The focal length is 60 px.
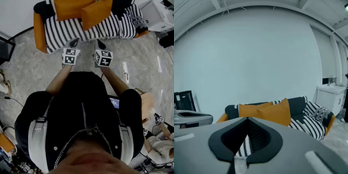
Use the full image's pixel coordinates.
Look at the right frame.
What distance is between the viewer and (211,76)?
0.882 meters

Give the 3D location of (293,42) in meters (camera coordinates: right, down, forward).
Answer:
(0.652, -0.846, 1.013)

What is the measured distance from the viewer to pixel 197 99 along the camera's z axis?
883 mm

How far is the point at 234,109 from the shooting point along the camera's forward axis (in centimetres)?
93.3

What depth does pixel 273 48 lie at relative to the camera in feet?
3.210

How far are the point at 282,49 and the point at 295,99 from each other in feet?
3.070

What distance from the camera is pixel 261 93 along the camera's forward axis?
104.1cm

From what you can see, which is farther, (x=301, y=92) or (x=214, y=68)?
(x=301, y=92)

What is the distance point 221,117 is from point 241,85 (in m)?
0.633

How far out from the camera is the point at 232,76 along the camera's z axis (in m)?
0.942

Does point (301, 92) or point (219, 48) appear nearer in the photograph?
point (219, 48)

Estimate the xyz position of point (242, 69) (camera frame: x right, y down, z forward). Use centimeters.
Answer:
(-30.3, -29.6, 95.0)

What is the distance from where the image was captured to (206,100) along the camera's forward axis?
3.014ft

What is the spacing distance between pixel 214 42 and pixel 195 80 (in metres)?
0.872

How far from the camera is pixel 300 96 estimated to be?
114.9 centimetres

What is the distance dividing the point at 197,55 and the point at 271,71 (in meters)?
1.526
